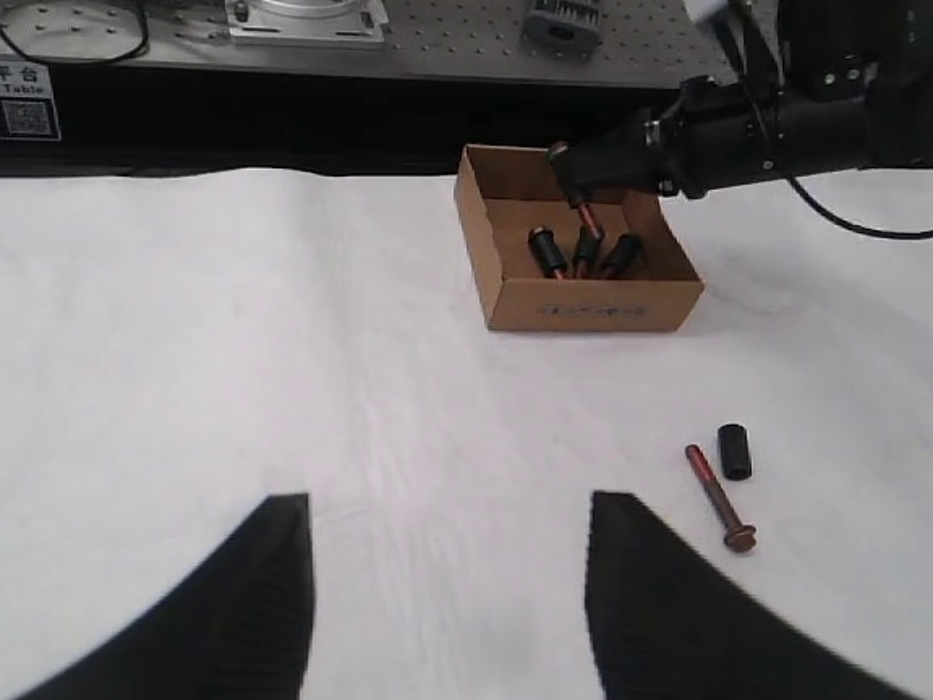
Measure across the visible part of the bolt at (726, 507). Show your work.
Real size: about 7.4 cm
Opposite edges: (702, 451), (746, 551)
Size in the image = sqrt((746 - 702)^2 + (551 - 451)^2) = 109 px
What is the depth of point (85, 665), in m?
0.074
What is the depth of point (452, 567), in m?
0.460
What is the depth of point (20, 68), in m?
0.590
